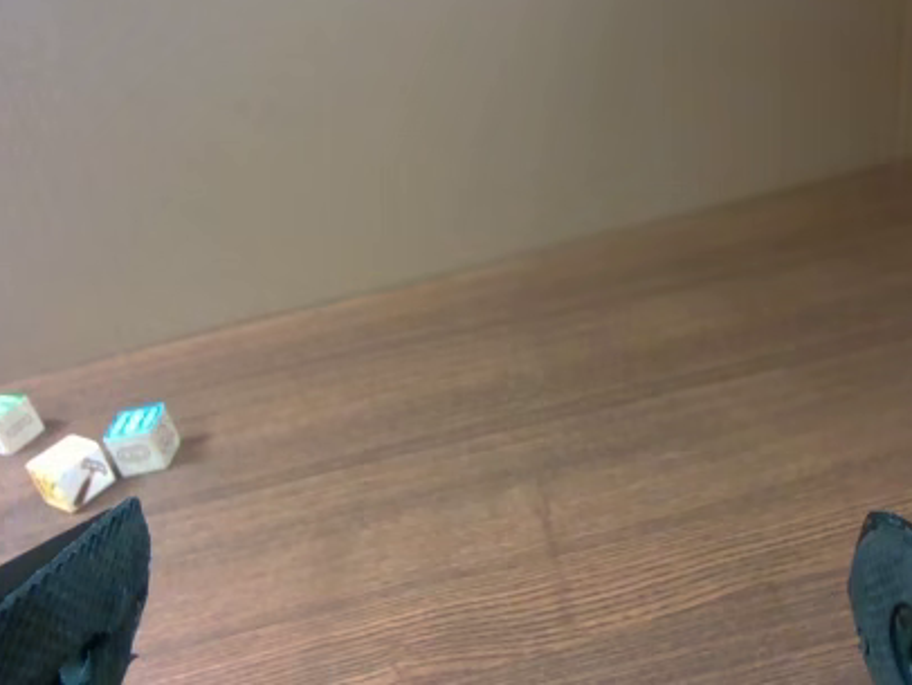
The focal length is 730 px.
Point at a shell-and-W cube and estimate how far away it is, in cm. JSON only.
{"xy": [140, 439], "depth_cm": 44.1}
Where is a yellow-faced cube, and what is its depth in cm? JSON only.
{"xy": [70, 470], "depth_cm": 42.4}
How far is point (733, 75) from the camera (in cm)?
62.8
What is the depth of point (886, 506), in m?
0.324
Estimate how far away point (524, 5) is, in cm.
57.3
